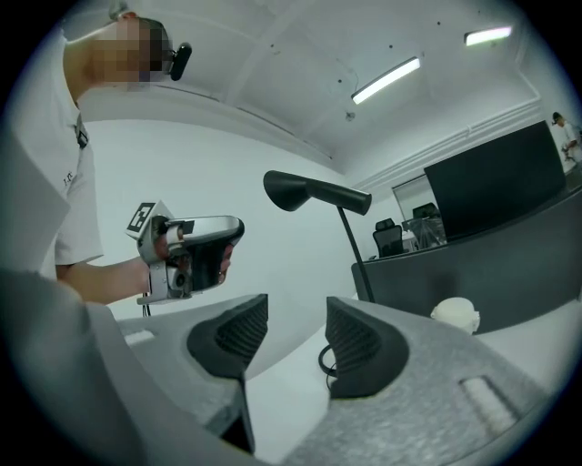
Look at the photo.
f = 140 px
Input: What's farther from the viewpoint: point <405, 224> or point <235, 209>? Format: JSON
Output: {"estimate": "point <405, 224>"}
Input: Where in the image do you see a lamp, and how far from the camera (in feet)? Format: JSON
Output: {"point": [305, 192], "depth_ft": 1.2}
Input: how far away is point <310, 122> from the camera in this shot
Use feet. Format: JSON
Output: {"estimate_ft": 7.6}
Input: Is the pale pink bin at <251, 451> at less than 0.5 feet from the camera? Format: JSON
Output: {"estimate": null}
